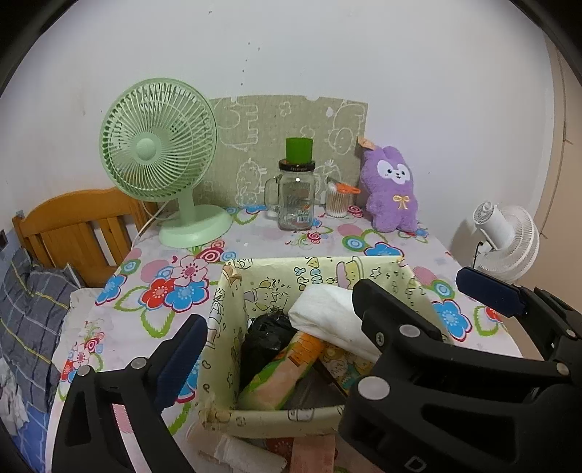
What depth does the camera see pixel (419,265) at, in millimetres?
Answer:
Pixel (419,265) sits about 382 millimetres away.
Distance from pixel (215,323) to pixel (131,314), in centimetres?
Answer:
21.8 centimetres or so.
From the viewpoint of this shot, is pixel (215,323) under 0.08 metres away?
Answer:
nope
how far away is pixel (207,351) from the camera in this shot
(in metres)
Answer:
It's roughly 0.140 metres from the lens.
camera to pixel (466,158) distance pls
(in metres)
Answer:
That's 0.524 metres.
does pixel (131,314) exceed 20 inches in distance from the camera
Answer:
nope
